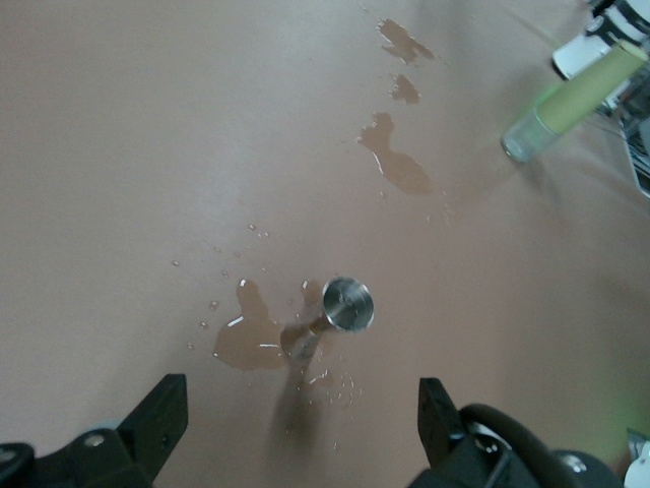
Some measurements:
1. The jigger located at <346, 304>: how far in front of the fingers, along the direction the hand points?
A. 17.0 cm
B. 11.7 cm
A
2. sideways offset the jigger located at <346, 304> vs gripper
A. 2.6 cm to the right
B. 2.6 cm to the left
A
